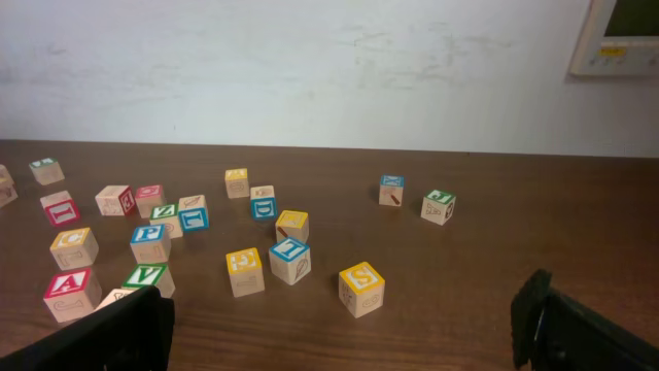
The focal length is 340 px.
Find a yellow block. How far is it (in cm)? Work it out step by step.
Position in the image: (360, 276)
Endpoints: (348, 283), (376, 272)
Apparent span = √((376 - 348)² + (283 - 272)²) = 30 px
True span ≈ 2.9 cm
Distance = focal length × true span / apparent span = 340 × 2.9 / 30 = 32.9 cm
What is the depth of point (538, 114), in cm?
58.7
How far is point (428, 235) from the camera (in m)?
0.41
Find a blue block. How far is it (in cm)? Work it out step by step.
Position in the image: (264, 205)
Endpoints: (251, 210), (276, 207)
Apparent span = √((276 - 251)² + (210 - 207)²) = 25 px
True span ≈ 3.2 cm
Distance = focal length × true span / apparent span = 340 × 3.2 / 25 = 43.5 cm
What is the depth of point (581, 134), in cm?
59.8
